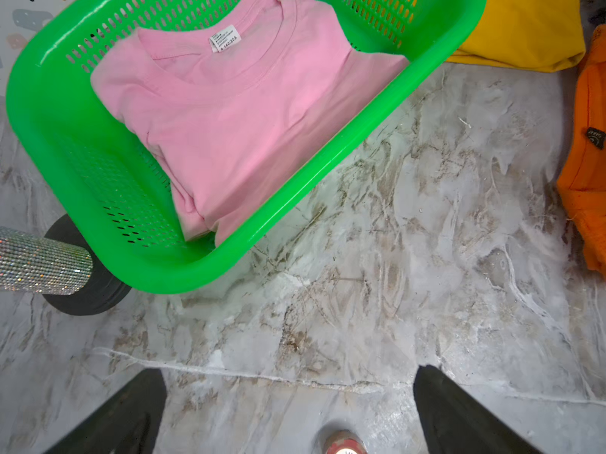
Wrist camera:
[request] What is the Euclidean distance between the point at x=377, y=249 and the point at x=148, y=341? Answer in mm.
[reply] 251 mm
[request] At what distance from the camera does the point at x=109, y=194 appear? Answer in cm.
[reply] 21.7 cm
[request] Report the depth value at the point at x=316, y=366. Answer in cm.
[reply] 24.3 cm
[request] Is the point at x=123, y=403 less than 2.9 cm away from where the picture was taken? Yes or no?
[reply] no
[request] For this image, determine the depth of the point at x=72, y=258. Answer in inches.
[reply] 7.4 in
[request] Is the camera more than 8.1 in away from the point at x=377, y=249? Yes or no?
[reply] yes
